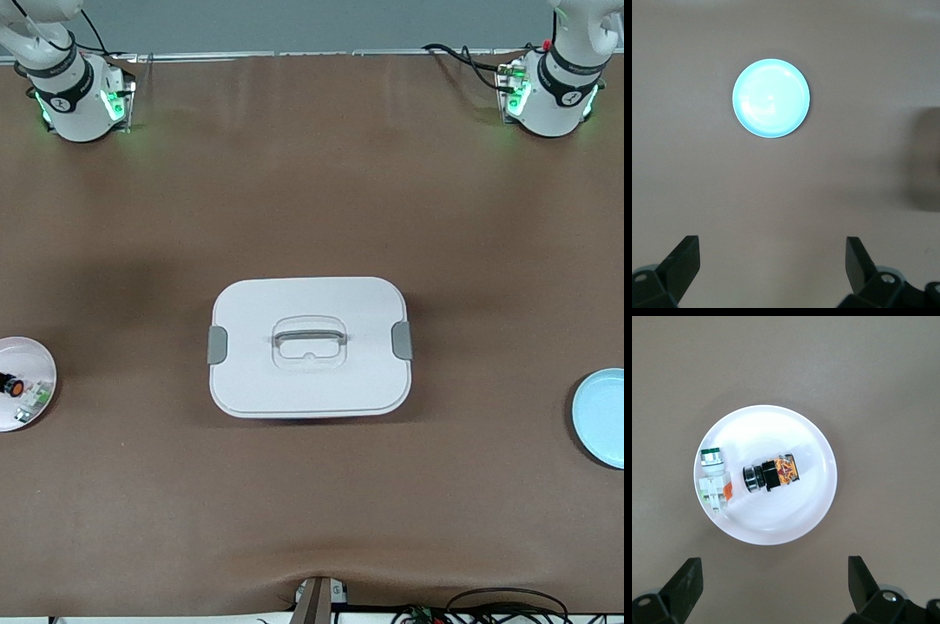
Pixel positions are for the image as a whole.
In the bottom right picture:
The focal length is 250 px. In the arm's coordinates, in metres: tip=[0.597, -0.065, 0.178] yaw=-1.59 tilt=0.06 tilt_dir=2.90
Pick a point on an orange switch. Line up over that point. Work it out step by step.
Orange switch: at (772, 473)
Spot straight below the gripper: (783, 491)
Offset right in the picture ≈ -0.014 m
Offset up in the picture ≈ 0.031 m
Picture right, in the arm's axes = (cos(yaw), sin(yaw)) = (cos(-1.59), sin(-1.59)) = (-0.019, -1.000)
Picture up, in the arm's axes = (-sin(yaw), cos(yaw)) = (1.000, -0.019)
Move = offset right × picture right + offset up × picture up = -0.014 × (-0.019, -1.000) + 0.031 × (1.000, -0.019) = (0.031, 0.013) m
Goal = tip + move = (0.597, -0.065) + (0.031, 0.013) = (0.628, -0.052) m
Distance to move = √(0.031² + 0.013²) = 0.034 m
Lined up before moving (within 0.02 m)? 0.034 ≥ 0.02, so no
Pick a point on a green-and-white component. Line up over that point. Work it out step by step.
Green-and-white component: at (715, 480)
Spot straight below the gripper: (783, 491)
Offset right in the picture ≈ -0.083 m
Offset up in the picture ≈ 0.024 m
Picture right, in the arm's axes = (cos(yaw), sin(yaw)) = (cos(-1.59), sin(-1.59)) = (-0.019, -1.000)
Picture up, in the arm's axes = (-sin(yaw), cos(yaw)) = (1.000, -0.019)
Move = offset right × picture right + offset up × picture up = -0.083 × (-0.019, -1.000) + 0.024 × (1.000, -0.019) = (0.026, 0.083) m
Goal = tip + move = (0.597, -0.065) + (0.026, 0.083) = (0.623, 0.018) m
Distance to move = √(0.026² + 0.083²) = 0.087 m
Lined up before moving (within 0.02 m)? 0.087 ≥ 0.02, so no
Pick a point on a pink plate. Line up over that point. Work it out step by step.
Pink plate: at (777, 534)
Spot straight below the gripper: (783, 491)
Offset right in the picture ≈ -0.010 m
Offset up in the picture ≈ -0.060 m
Picture right, in the arm's axes = (cos(yaw), sin(yaw)) = (cos(-1.59), sin(-1.59)) = (-0.019, -1.000)
Picture up, in the arm's axes = (-sin(yaw), cos(yaw)) = (1.000, -0.019)
Move = offset right × picture right + offset up × picture up = -0.010 × (-0.019, -1.000) + (-0.060) × (1.000, -0.019) = (-0.060, 0.011) m
Goal = tip + move = (0.597, -0.065) + (-0.060, 0.011) = (0.537, -0.054) m
Distance to move = √((-0.060)² + 0.011²) = 0.061 m
Lined up before moving (within 0.02 m)? 0.061 ≥ 0.02, so no
